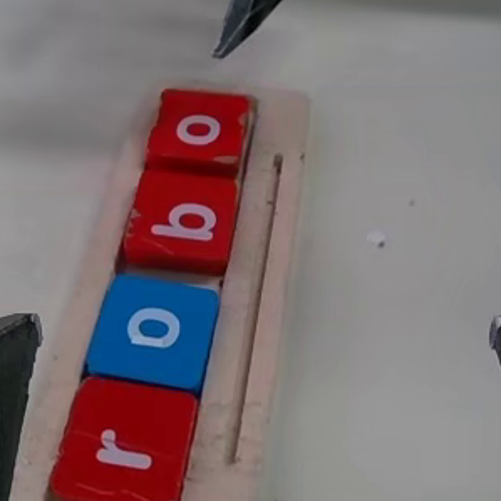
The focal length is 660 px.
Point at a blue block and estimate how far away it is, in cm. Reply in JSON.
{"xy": [153, 332], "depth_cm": 17.7}
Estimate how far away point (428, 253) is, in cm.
20.0
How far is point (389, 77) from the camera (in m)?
0.239
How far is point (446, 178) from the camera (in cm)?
21.6
